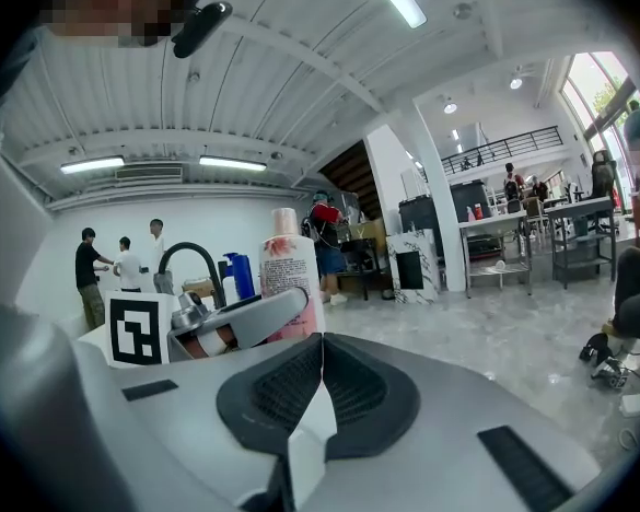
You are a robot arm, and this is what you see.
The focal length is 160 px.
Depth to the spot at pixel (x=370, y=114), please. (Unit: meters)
roughly 2.11 metres
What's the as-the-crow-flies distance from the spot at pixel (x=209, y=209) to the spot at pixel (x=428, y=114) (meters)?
roughly 6.10 metres
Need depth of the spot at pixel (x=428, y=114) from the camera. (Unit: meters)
roughly 3.13 metres
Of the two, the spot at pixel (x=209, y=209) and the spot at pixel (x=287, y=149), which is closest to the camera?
the spot at pixel (x=287, y=149)
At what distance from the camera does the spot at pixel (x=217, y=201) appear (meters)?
roughly 3.43 metres
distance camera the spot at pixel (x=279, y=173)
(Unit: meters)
roughly 3.79 metres
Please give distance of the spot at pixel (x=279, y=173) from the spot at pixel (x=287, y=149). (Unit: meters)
roughly 1.02 metres
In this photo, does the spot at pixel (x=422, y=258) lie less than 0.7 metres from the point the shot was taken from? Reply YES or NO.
NO
